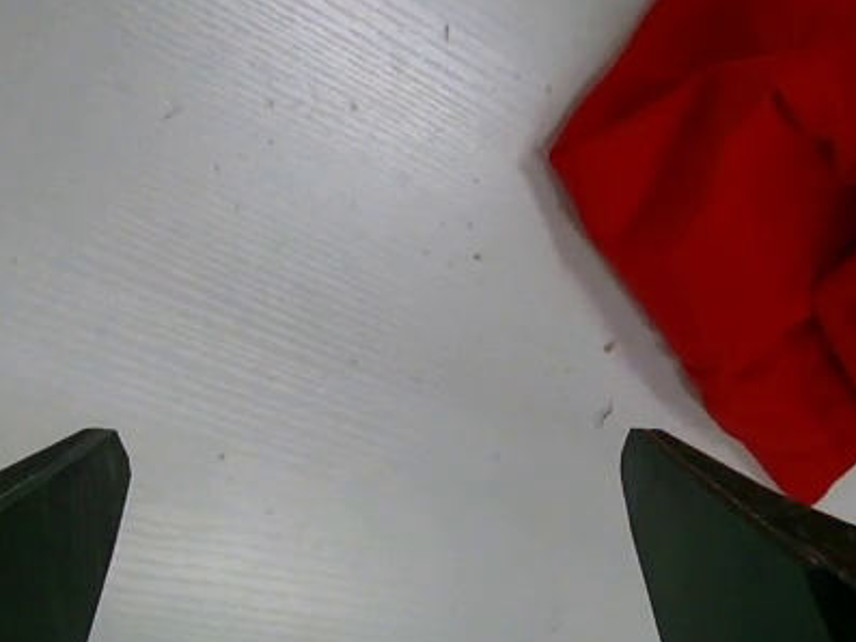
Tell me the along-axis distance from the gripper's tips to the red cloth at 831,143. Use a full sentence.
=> The gripper's remaining advance to be level with the red cloth at 831,143 is 0.167 m.
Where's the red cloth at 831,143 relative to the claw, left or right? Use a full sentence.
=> To reach the red cloth at 831,143, the hand has to go right.
